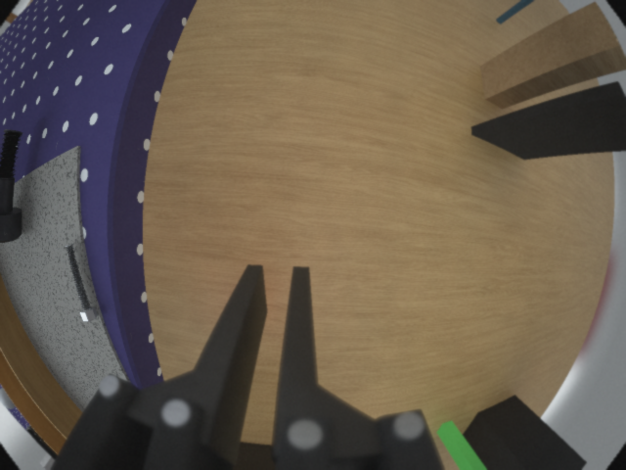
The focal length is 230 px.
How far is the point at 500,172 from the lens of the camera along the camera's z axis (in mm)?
912

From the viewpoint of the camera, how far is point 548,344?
1199 millimetres

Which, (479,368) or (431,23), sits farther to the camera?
(479,368)

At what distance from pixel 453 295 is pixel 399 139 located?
2.521 ft

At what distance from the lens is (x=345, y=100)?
0.812 meters

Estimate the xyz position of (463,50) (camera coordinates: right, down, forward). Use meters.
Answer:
(0.825, -1.013, 0.804)

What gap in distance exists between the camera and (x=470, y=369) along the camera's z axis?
3.535 ft

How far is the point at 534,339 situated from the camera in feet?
3.746

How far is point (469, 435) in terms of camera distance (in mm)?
1153

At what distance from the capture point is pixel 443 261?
3.086 ft

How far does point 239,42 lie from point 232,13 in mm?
225

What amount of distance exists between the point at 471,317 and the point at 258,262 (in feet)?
3.717

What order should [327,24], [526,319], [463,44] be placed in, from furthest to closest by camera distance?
[526,319] → [463,44] → [327,24]

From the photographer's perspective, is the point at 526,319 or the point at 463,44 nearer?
the point at 463,44

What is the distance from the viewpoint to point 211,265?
85.7cm

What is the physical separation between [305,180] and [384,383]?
1070 millimetres

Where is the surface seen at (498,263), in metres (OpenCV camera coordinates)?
(1.005, 0.156, 0.980)
